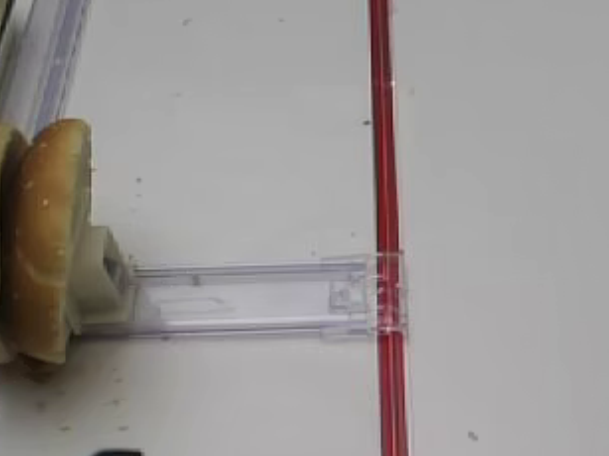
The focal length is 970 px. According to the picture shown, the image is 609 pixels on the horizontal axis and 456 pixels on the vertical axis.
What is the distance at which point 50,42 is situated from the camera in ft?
1.722

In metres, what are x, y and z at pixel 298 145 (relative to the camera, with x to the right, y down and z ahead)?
(-0.003, -0.039, 0.465)

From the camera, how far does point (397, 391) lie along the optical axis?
1.237ft

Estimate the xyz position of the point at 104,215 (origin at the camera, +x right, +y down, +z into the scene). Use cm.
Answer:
(-9.0, -0.6, 44.7)

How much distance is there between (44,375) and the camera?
0.396 metres

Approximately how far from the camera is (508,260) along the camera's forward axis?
412 mm

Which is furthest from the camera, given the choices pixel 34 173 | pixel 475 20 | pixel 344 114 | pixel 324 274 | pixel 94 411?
pixel 475 20

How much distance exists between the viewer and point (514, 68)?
486mm

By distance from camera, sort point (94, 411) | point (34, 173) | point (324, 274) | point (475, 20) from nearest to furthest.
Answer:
point (34, 173)
point (94, 411)
point (324, 274)
point (475, 20)

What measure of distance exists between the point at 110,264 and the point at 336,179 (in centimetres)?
11.3

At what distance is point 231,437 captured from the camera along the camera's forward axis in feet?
1.218

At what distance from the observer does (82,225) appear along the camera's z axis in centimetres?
36.9

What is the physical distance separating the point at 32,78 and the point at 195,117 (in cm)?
9.0

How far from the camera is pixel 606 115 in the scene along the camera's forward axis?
1.511ft

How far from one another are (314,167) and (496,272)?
0.102 metres

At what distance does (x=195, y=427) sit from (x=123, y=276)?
0.233 feet

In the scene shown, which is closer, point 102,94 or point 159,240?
point 159,240

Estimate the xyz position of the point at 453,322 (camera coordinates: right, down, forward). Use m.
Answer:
(0.061, 0.039, 0.395)

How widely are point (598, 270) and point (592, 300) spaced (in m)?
0.016

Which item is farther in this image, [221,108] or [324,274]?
[221,108]

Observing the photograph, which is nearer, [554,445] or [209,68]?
[554,445]

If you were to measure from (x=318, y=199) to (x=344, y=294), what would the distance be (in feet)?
0.179

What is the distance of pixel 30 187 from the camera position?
339 mm
